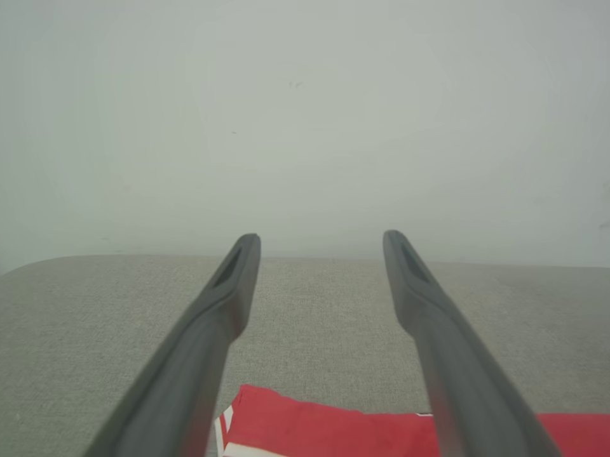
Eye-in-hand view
Judging by eye, pixel (x=379, y=273) is 0.46 m from the camera.
Along the camera's viewing axis, pixel (x=194, y=285) is 0.42 m out.
Between pixel (x=268, y=86) and pixel (x=269, y=192), the more distant from the lens is pixel (x=269, y=192).
In the real scene, pixel (x=268, y=86) and pixel (x=194, y=285) are separated by 0.36 m, point to point.
Seen from the camera, pixel (x=428, y=72) lies at a depth of 0.53 m.
The Euclidean distance from pixel (x=428, y=72) to pixel (x=269, y=192) measures 0.37 m.
From where the picture was taken, pixel (x=76, y=149) is about 0.60 m away.
